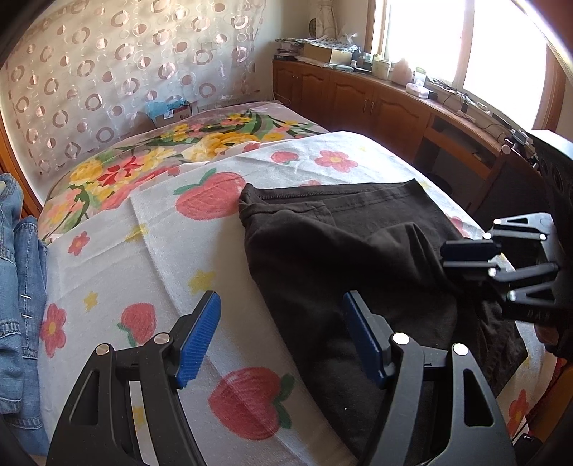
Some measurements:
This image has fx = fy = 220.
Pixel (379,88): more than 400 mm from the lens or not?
yep
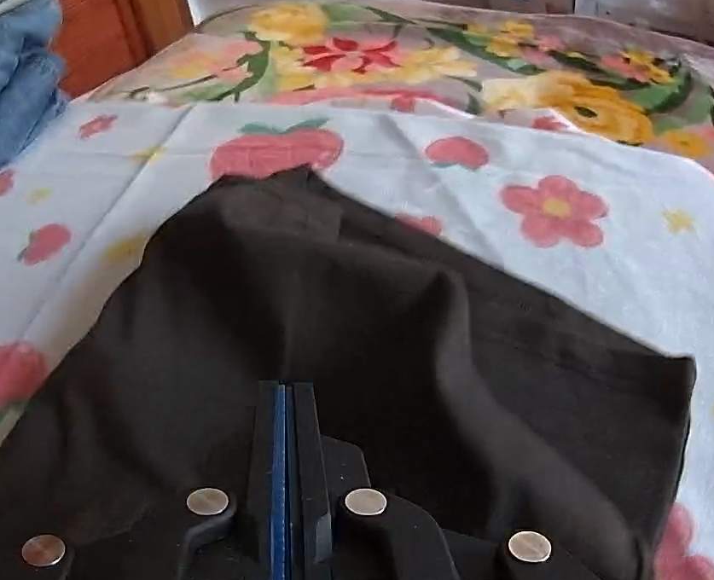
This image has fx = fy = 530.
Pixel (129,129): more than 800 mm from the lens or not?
nope
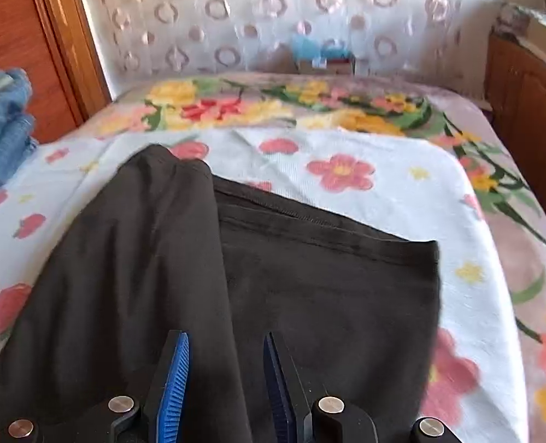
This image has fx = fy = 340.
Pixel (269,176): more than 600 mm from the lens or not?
nope
